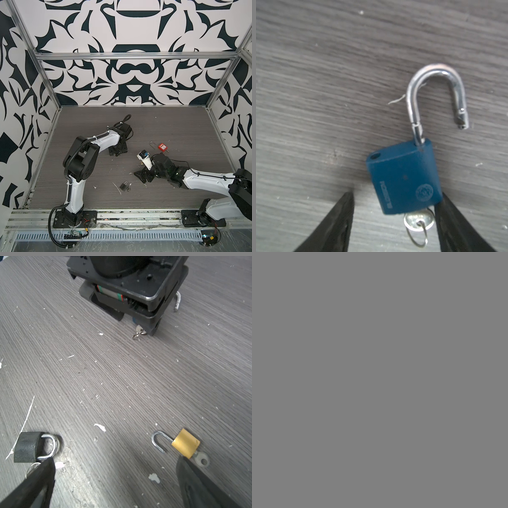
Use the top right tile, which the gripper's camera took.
Question: How far away does the key at pixel (x=419, y=219) sit from the point where this was shot (m)?
Answer: 0.092 m

Question: left or right of the jaws: the key at pixel (x=419, y=219)
Answer: Right

Question: Say how far the tool tip is from the blue padlock at pixel (x=403, y=176). Give it in m.
Answer: 0.030 m

